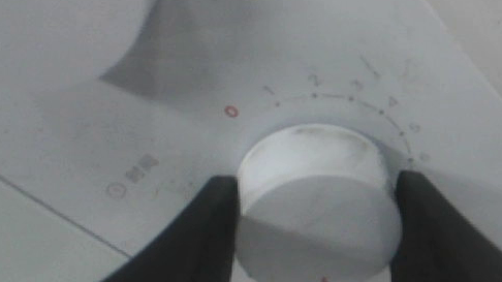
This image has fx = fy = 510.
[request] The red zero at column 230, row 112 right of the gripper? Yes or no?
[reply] no
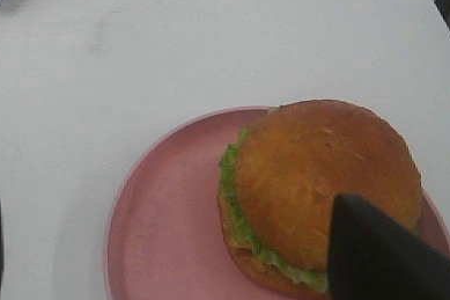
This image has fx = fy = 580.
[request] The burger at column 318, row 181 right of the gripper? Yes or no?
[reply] yes
